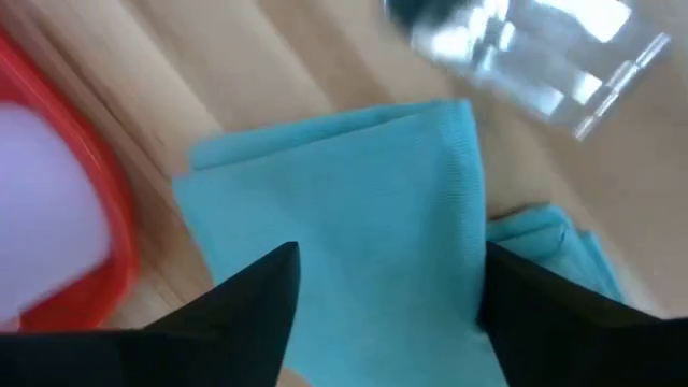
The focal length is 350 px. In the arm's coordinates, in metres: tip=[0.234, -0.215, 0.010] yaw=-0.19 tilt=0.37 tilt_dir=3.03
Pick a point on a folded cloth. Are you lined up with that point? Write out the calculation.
Folded cloth: pixel (355, 225)
Where the gripper would land: (385, 247)
Gap right in the image ≈ -0.011 m
Gap up in the image ≈ 0.005 m
Image right, in the arm's axes = (cos(yaw), sin(yaw)) = (cos(-0.19), sin(-0.19)) = (0.982, -0.189)
Image up, in the arm's axes = (-sin(yaw), cos(yaw)) = (0.189, 0.982)
Move = gap right · image right + gap up · image up = -0.011 · (0.982, -0.189) + 0.005 · (0.189, 0.982) = (-0.010, 0.007) m
Goal = tip + move = (0.234, -0.215) + (-0.010, 0.007) = (0.224, -0.208) m
Length of the move = √((-0.010)² + 0.007²) = 0.012 m
Lined up (within 0.02 m)? 0.012 < 0.02, so yes
